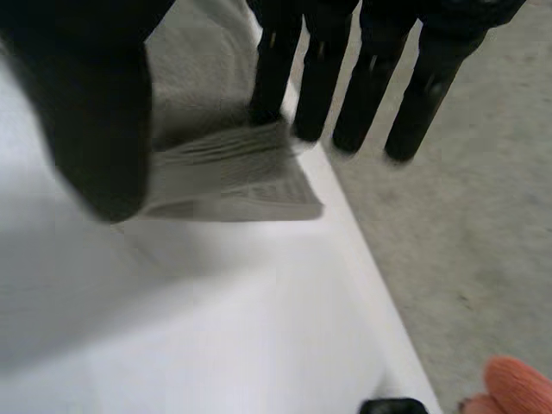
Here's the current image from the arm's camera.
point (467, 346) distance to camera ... 545 mm
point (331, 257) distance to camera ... 434 mm
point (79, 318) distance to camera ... 145 mm
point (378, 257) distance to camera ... 618 mm
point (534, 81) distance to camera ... 515 mm
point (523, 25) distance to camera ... 523 mm
